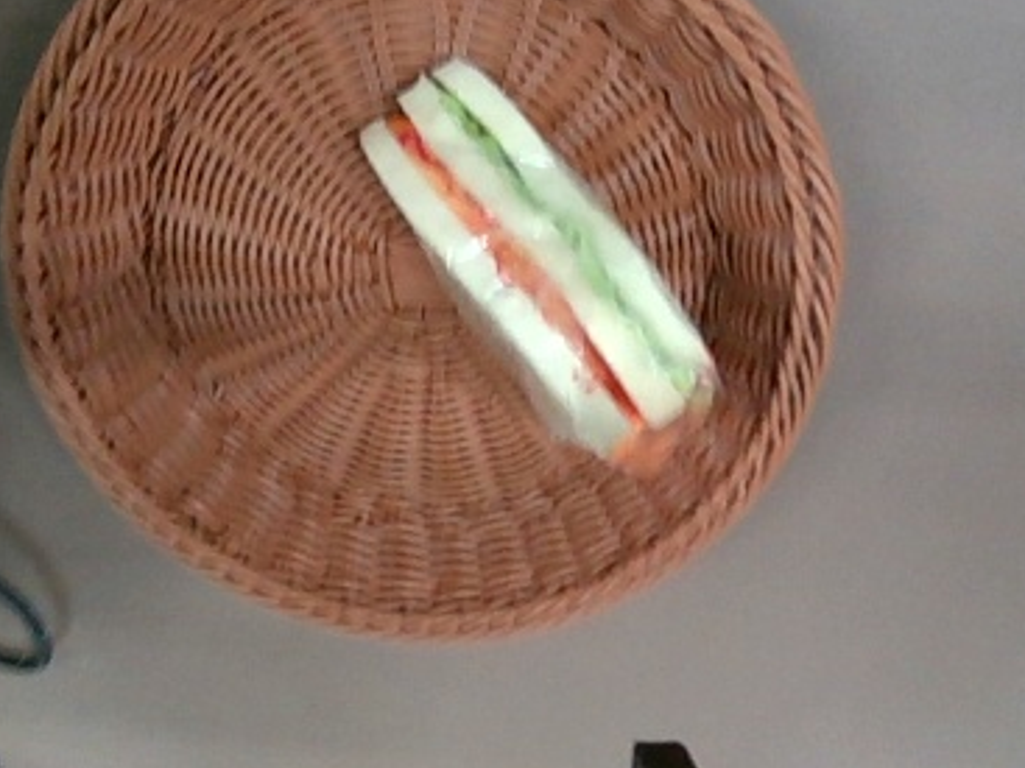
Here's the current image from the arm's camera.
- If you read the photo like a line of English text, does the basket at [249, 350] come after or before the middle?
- before
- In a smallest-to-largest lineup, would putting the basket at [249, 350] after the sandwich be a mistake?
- no
